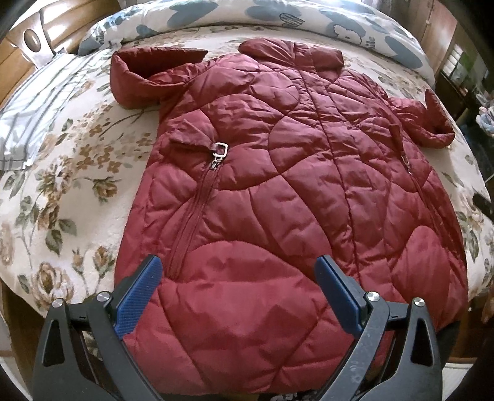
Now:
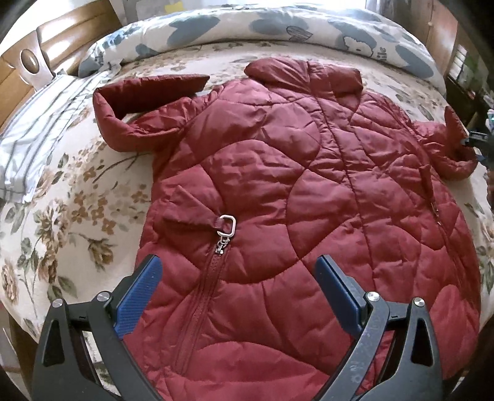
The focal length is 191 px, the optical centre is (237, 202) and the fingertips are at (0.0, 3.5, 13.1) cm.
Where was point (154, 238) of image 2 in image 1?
[160, 158]
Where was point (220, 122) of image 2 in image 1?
[217, 80]
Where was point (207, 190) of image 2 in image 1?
[205, 124]
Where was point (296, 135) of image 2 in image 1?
[277, 92]
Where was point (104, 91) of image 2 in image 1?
[121, 54]
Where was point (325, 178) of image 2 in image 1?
[301, 123]
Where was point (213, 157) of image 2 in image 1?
[211, 104]
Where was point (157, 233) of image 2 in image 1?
[162, 155]
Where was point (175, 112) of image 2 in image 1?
[181, 72]
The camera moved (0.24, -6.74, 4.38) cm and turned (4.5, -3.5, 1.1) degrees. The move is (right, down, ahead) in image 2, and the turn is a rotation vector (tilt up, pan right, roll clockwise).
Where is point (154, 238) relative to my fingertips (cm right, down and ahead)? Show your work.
In image 1: (160, 158)
Lens distortion: too large to triangulate
Depth by eye ≈ 17.1 cm
Right of the camera ≈ -8.1 cm
Down from the camera ≈ 3.6 cm
From the fingertips = (right, down, depth) - fingertips = (-8.1, 3.6, 17.1) - (0.0, 3.5, 13.1) = (-8.1, 0.1, 4.0) cm
Between the fingers? no
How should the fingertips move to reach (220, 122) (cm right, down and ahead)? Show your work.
In image 1: (217, 80)
Lens distortion: too large to triangulate
Depth by eye ≈ 21.6 cm
Right of the camera ≈ -2.1 cm
Down from the camera ≈ -9.6 cm
From the fingertips = (right, down, depth) - fingertips = (-2.1, -9.6, 21.6) - (0.0, 3.5, 13.1) = (-2.1, -13.1, 8.5) cm
Between the fingers? no
